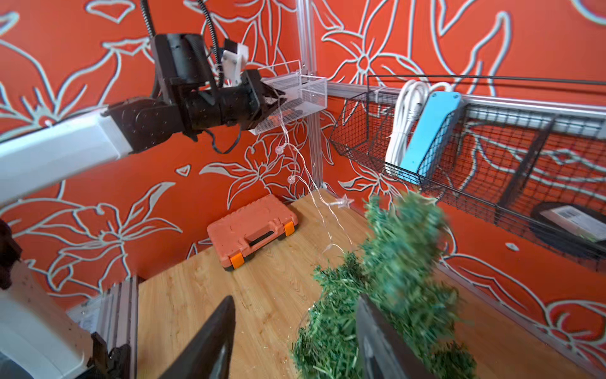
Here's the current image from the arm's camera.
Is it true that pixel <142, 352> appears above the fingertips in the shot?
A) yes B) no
B) no
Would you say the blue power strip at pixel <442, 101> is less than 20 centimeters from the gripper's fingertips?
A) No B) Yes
A) No
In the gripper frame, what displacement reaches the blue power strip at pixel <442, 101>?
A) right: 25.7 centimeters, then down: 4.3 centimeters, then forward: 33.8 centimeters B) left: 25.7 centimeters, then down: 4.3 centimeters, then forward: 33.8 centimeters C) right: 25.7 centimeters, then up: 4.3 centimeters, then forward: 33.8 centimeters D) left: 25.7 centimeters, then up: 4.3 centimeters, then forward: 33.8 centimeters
C) right: 25.7 centimeters, then up: 4.3 centimeters, then forward: 33.8 centimeters
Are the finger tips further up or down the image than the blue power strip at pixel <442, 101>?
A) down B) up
A) down
